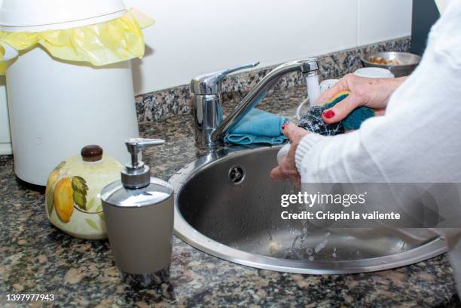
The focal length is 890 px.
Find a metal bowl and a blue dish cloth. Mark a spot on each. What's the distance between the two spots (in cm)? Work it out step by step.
Metal bowl: at (399, 56), depth ≈ 190.3 cm
Blue dish cloth: at (257, 129), depth ≈ 149.7 cm
Difference in the image plane ≈ 35.5 cm
Depth difference = 190.3 - 149.7 = 40.6 cm
Total distance = √(difference in the image plane² + depth difference²) = √(35.5² + 40.6²) = 53.9 cm
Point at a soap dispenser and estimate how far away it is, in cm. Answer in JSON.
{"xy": [140, 220], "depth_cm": 102.7}
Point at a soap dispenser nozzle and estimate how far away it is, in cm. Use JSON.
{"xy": [136, 165], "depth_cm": 103.9}
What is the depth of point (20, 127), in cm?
128.6
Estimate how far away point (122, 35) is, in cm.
128.4
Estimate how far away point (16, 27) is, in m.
1.23
